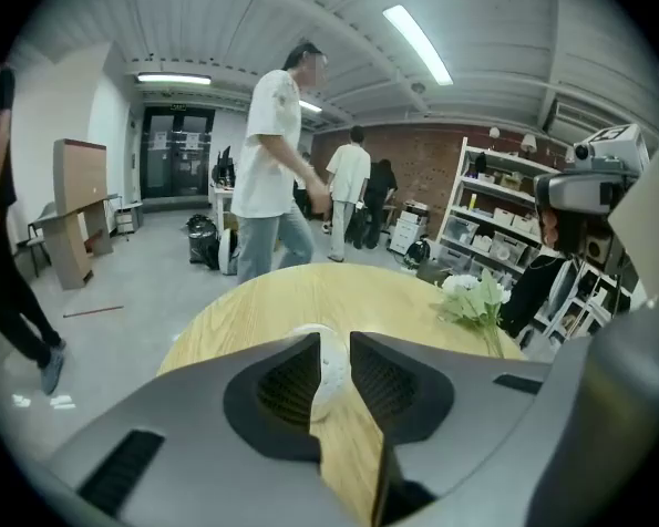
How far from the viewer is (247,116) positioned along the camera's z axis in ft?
11.05

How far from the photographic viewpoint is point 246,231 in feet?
2.25

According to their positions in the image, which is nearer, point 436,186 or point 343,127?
point 436,186

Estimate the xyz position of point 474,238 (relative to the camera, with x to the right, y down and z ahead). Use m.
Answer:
(1.913, -0.306, 1.777)

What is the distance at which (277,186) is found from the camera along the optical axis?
25.48 inches

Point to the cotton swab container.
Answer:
(329, 361)

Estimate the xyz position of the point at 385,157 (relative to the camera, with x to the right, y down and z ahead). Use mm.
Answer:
(1239, -2306, 3150)

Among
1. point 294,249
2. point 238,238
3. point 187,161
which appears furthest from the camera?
point 187,161

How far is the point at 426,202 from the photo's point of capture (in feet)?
8.97

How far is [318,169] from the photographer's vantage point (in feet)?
15.88

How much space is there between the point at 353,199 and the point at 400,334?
1.96 m

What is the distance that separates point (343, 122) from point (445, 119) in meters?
2.66

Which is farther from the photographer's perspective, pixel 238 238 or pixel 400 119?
pixel 400 119

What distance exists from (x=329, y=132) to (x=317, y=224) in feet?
9.89

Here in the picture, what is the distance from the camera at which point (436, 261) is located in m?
2.23

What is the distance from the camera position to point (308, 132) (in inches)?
178.57

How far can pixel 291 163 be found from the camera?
1.775 ft

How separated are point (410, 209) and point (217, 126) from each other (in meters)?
5.14
